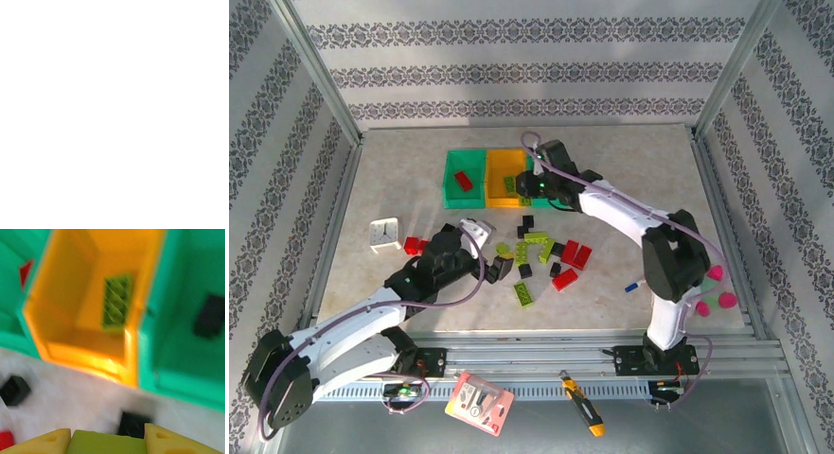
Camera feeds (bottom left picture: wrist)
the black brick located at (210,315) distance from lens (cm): 18
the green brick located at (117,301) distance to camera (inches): 9
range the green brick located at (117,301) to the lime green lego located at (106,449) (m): 0.19
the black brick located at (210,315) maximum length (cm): 4
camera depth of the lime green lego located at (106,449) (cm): 8
